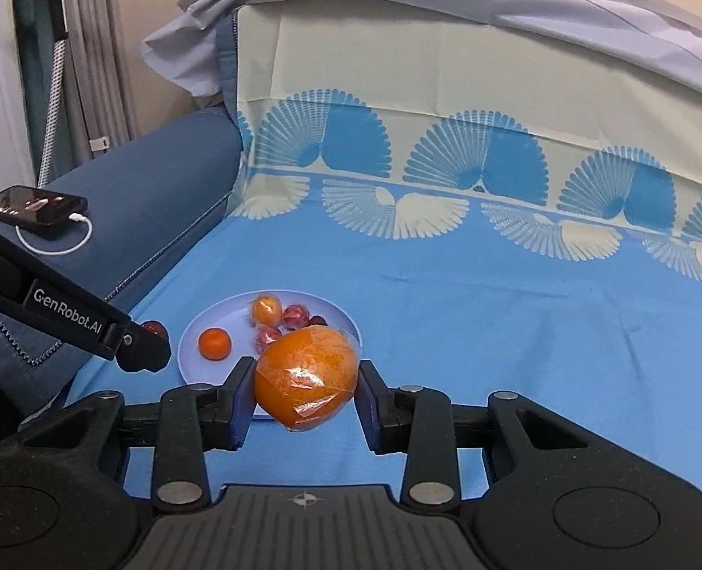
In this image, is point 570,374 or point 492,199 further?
point 492,199

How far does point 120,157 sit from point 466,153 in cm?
59.9

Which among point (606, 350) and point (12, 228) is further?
point (606, 350)

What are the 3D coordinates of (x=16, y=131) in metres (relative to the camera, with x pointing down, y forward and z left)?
(-0.418, 0.847, 0.906)

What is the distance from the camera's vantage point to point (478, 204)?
2.490 feet

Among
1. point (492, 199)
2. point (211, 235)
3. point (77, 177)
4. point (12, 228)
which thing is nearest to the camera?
point (12, 228)

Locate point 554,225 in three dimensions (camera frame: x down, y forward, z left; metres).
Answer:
(-0.104, 0.713, -0.374)

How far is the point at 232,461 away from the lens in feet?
1.16

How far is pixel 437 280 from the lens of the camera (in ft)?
1.96

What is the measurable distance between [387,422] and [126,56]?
1295 mm

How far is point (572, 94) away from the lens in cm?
65.2

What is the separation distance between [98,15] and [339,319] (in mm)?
1049

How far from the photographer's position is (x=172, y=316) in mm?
514

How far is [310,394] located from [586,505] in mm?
89

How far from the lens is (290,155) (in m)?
0.79

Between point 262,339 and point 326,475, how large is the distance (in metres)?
0.17

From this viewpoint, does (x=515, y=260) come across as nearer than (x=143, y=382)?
No

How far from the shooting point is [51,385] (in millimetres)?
363

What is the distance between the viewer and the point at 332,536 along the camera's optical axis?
0.165 ft

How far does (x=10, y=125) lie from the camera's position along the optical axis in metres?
0.84

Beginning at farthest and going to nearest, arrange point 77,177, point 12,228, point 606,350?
point 77,177 → point 606,350 → point 12,228

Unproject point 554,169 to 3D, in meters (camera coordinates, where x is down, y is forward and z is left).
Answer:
(-0.210, 0.716, -0.386)

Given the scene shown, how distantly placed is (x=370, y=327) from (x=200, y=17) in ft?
2.30
